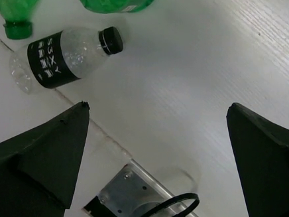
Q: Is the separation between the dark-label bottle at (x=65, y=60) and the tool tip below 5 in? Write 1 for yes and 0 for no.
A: 0
